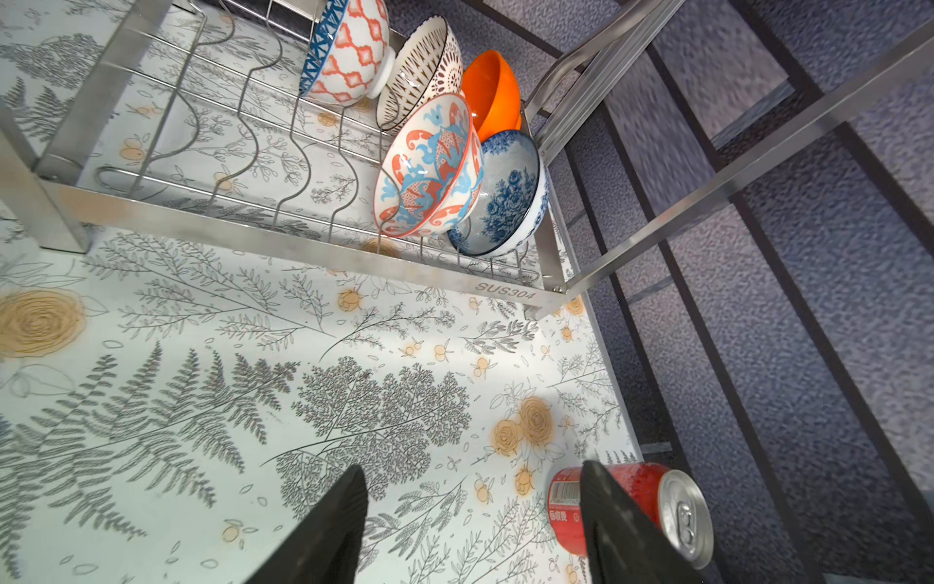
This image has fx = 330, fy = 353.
The blue floral bowl at (504, 220) stays put while the red can at (663, 489) is moved to it. Is that move closer to the camera or farther from the camera?
=> farther
Going by the picture alone, is the red can at (663, 489) up or down from the blue floral bowl at (504, 220)? One word.
=> down
Hey, is the orange bowl at (497, 108) at most 20cm away from the gripper's fingertips if you measure in a straight line? (Y/N)
=> N
Which way does the red can at (663, 489) have to go in the picture to reach the dish rack at (189, 151)? Up or down?
=> up
Is the hand placed to the right of the red can at (663, 489)? (Y/N)
=> N
Which way must the dish rack at (189, 151) move to be centred horizontally in the photo, right or left?
=> right
Relative to the blue floral bowl at (504, 220), which way is the dish rack at (189, 151) in the photo: right or left?
=> left
